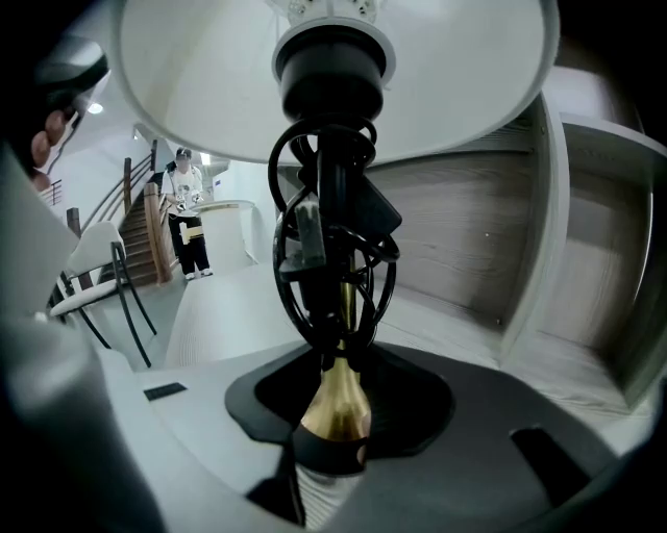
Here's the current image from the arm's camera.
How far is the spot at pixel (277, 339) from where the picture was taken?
Close to 7.9in.
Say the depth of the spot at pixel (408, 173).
It's roughly 11.0in from the lens.
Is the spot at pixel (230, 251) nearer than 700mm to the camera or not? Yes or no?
no
